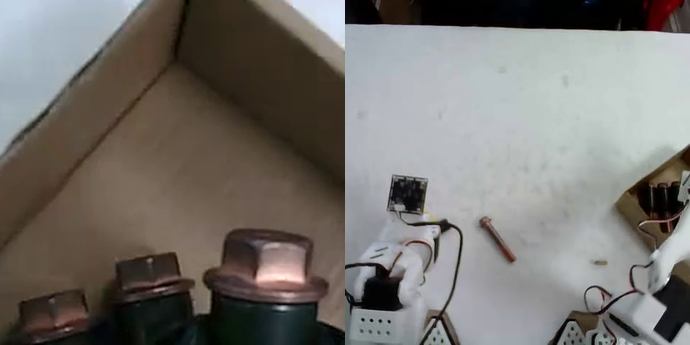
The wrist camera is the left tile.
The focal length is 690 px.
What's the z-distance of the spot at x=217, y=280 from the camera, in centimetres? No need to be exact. 12 centimetres.
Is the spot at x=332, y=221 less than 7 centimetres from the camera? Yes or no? No.
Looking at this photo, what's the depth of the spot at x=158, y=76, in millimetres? 179 millimetres.
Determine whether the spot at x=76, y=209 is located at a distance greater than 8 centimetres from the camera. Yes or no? Yes.
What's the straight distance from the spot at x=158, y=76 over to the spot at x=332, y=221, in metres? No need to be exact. 0.06 metres.
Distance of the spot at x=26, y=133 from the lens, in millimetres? 128 millimetres.
